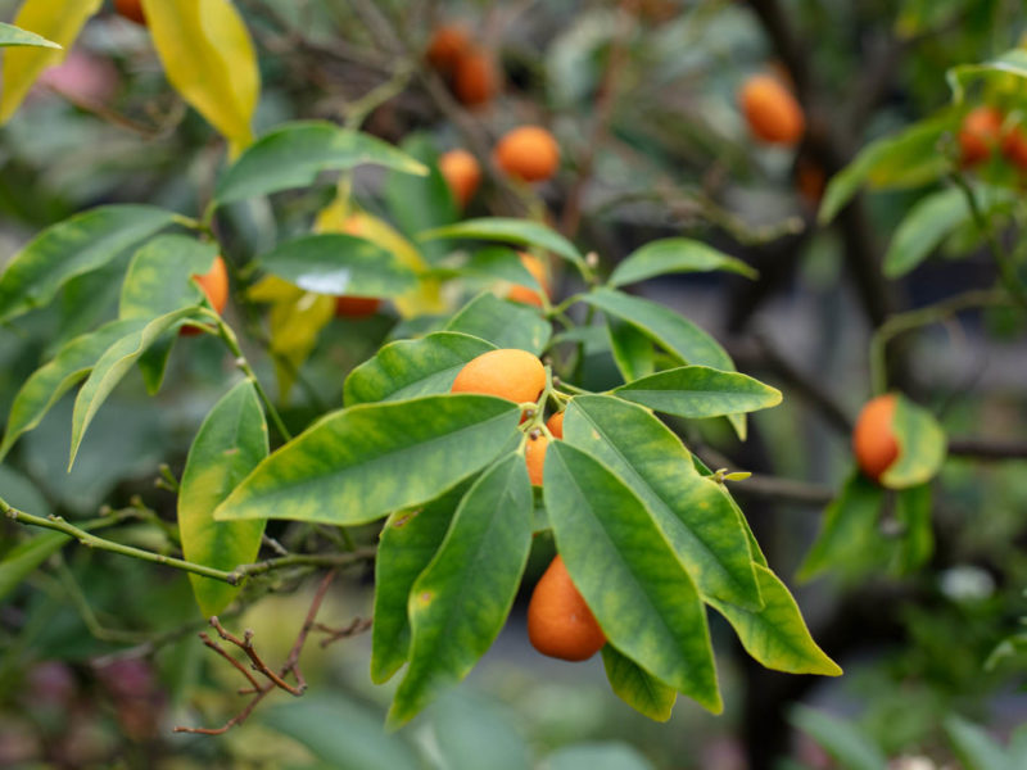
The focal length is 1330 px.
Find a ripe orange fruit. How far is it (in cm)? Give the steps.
Pixel: (561, 617)
Opposite edges: (546, 570), (578, 660)
Size in the image = sqrt((578 - 546)^2 + (660 - 570)^2) = 96 px
True size ≈ 2.6 cm
Depth = focal length * true size / size in the image = 1330 * 2.6 / 96 = 36.0 cm
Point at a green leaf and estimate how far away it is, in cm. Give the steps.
Pixel: (374, 461)
Opposite edges: (215, 512), (517, 415)
Size in the image = sqrt((517 - 215)^2 + (512 - 415)^2) = 317 px
True size ≈ 8.0 cm
Depth = focal length * true size / size in the image = 1330 * 8.0 / 317 = 33.6 cm
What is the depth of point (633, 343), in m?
0.439
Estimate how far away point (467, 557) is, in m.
0.328
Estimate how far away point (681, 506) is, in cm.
33.9
